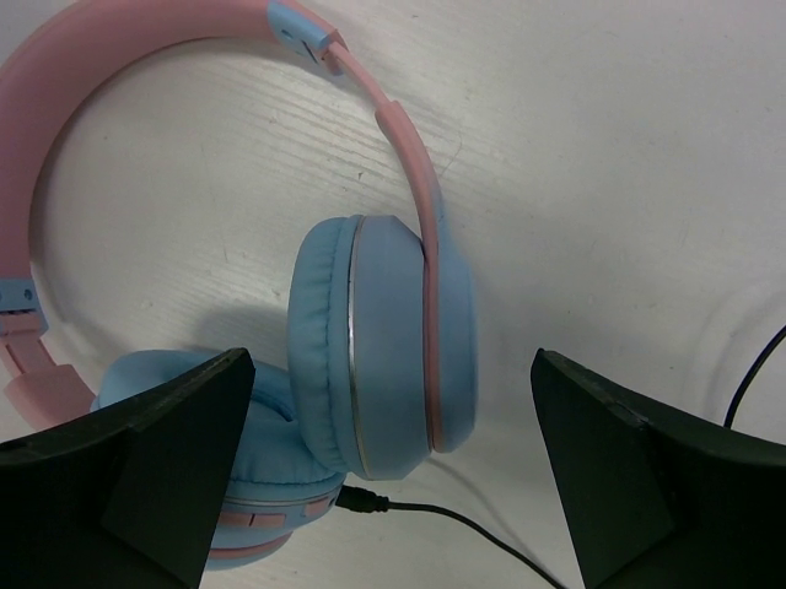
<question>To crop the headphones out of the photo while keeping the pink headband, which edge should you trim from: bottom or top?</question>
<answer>Bottom.</answer>
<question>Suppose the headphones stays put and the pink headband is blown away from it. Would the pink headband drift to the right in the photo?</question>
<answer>No.</answer>
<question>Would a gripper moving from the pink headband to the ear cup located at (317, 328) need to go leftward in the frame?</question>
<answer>No.</answer>
